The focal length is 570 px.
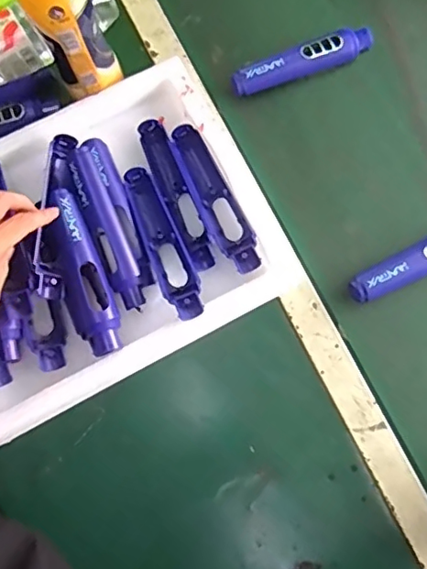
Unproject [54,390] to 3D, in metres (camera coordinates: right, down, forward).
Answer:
(-0.156, 0.105, 0.565)

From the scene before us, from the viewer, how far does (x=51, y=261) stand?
1.915ft

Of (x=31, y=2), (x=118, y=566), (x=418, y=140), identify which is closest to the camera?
(x=31, y=2)

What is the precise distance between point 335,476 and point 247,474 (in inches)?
3.50

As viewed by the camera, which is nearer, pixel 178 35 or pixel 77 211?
pixel 77 211

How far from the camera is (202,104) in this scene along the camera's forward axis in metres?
0.614

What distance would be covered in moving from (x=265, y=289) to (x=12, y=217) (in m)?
0.257

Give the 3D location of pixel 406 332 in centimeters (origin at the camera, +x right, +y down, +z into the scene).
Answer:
(20.5, 5.1, 59.4)

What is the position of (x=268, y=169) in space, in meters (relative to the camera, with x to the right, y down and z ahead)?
(0.063, -0.132, 0.651)

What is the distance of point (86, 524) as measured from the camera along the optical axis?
0.575 m

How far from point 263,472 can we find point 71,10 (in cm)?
47.6

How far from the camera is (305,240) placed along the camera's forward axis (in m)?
0.623

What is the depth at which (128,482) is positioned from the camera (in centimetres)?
58.4

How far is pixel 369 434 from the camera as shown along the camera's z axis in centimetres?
57.7

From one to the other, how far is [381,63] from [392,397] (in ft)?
1.277

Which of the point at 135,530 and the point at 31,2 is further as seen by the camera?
the point at 135,530

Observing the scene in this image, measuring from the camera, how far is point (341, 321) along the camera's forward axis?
0.606 m

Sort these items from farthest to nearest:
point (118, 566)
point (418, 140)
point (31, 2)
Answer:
point (418, 140)
point (118, 566)
point (31, 2)

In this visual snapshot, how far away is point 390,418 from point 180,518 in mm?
237

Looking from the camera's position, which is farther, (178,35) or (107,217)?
(178,35)

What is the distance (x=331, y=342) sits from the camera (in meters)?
0.598

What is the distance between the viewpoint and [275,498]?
57.0cm

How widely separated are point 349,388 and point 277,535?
16.3 centimetres
